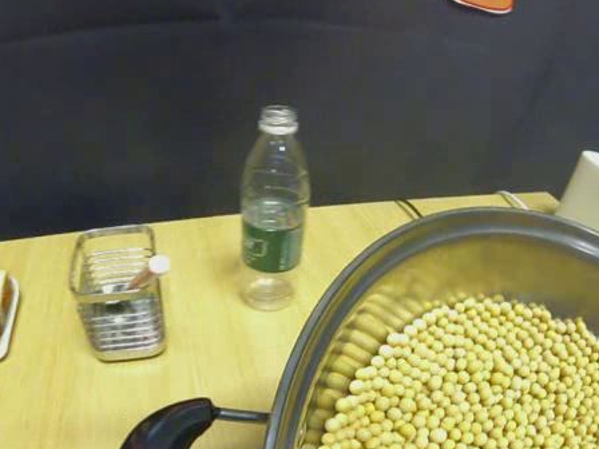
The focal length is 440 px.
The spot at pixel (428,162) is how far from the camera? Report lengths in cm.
63.8 centimetres
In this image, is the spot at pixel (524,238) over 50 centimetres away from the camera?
nope
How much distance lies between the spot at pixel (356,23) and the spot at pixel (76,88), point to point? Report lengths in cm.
33.8 centimetres
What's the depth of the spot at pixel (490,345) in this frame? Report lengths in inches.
8.6 inches
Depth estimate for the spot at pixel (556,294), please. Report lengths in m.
0.232 metres
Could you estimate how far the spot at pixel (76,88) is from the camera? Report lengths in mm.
414 millimetres
